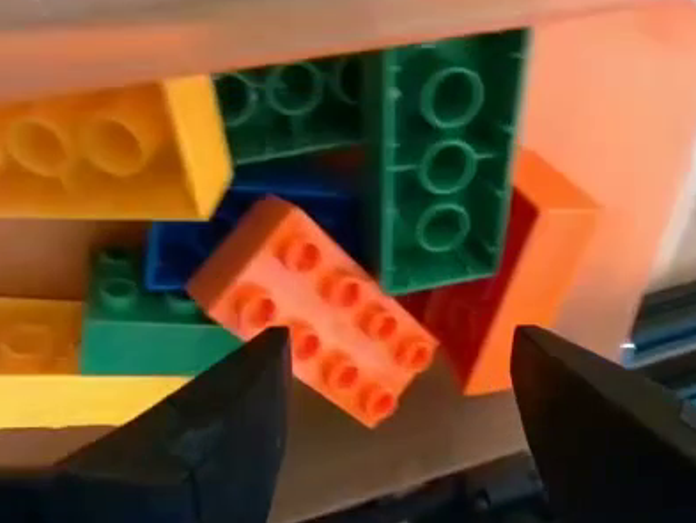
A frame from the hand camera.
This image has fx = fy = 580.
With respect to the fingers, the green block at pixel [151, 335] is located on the left.
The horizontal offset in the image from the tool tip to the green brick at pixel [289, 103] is 2.4cm to the left.
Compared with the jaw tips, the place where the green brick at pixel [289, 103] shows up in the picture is higher.
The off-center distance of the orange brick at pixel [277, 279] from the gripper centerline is 2.8cm to the left.
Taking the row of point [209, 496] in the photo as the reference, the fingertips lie above it.
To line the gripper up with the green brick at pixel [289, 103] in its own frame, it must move 4.5cm up.
